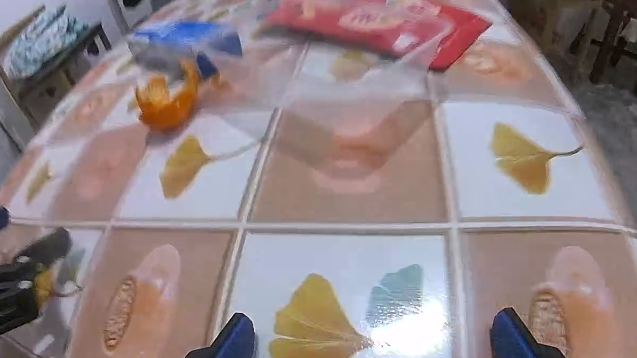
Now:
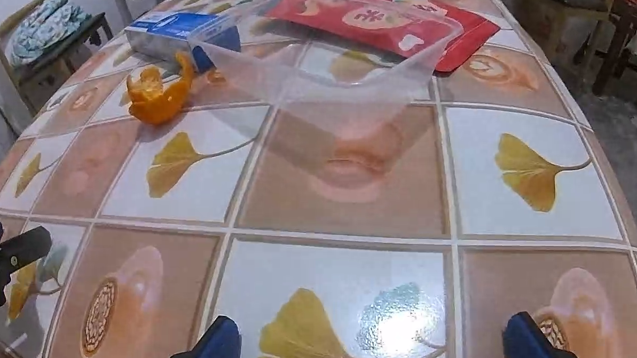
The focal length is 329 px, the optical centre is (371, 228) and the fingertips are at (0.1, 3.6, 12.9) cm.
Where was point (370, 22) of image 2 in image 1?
[365, 23]
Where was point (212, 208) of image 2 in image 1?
[224, 206]
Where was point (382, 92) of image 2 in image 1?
[379, 91]
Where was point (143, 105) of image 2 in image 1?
[152, 112]
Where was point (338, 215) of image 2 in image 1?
[342, 205]
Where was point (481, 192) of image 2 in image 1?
[477, 178]
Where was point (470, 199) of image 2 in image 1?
[467, 185]
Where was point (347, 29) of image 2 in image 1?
[343, 31]
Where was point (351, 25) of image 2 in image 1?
[347, 27]
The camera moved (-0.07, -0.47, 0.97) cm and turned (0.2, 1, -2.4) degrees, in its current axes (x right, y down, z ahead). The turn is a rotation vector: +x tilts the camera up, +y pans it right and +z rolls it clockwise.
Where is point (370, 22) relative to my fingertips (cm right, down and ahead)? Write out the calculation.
Same point in image 1: (365, 23)
Lens distortion: too large to triangulate
Depth ≈ 22.6 cm
Right of the camera ≈ -0.1 cm
Down from the camera ≈ -16.5 cm
Offset = (right, down, depth) - fingertips = (-0.1, -16.5, 22.6) - (0.1, 3.6, 12.9) = (-0.2, -20.1, 9.7) cm
Between the fingers? no
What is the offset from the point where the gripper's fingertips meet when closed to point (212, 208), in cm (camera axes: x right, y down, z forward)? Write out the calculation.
Same point in image 1: (224, 206)
Lens distortion: too large to triangulate
Depth ≈ 14.5 cm
Right of the camera ≈ -7.7 cm
Down from the camera ≈ -1.0 cm
Offset = (right, down, depth) - fingertips = (-7.7, -1.0, 14.5) - (0.1, 3.6, 12.9) = (-7.8, -4.6, 1.6) cm
Between the fingers? no
